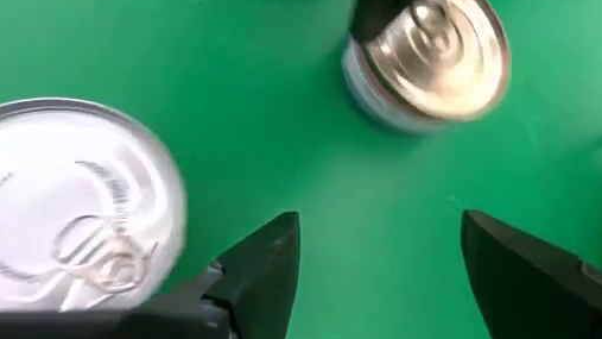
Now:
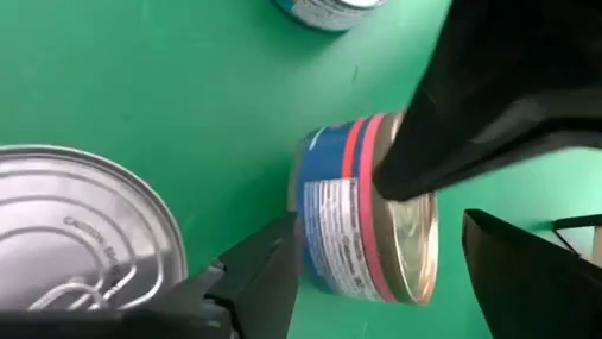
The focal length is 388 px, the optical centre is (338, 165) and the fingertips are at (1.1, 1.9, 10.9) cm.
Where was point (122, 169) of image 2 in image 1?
[127, 117]
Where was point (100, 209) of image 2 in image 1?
[106, 153]
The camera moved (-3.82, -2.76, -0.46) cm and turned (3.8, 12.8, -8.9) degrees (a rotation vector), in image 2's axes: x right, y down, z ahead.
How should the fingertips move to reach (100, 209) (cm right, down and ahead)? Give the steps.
Same point in image 1: (106, 153)
Lens distortion: small
Corrected for the turn = (106, 153) rotated by (-3.8, -12.8, 8.9) degrees = (-27, 129)
Disparity in x = -27 - 100 = -127 px
Pixels from centre = -27 - 338 = -365 px
Depth = (focal length * move right - pixels from centre * move ahead) / disparity = (388 * (-3.82) - (-365) * (-0.46)) / (-127) = (-1482.16 - 167.9) / (-127) = -1650.06 / (-127) = 13.0 cm
Right of the camera = (x - centre x) * depth / focal length = (100 - 338) * 13.0 / 388 = -8.0 cm
Down from the camera = (y - centre y) * depth / focal length = (209 - 165) * 13.0 / 388 = 1.5 cm
From the fingertips = (right, down, depth) - fingertips = (-8.0, 1.5, 13.0) - (1.1, 1.9, 10.9) = (-9.1, -0.4, 2.1) cm
Between the fingers? no
